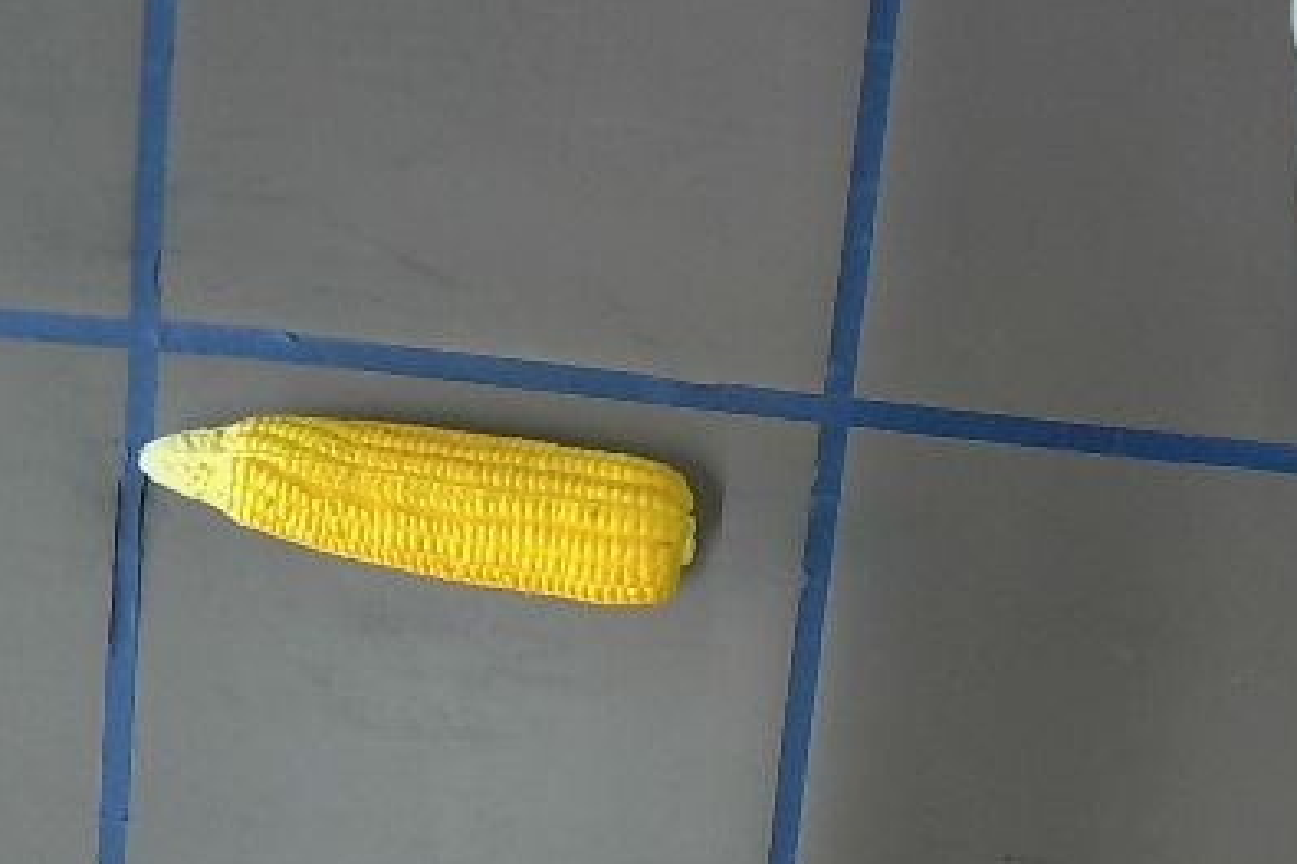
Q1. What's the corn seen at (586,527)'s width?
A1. Approximately 1.8 in.

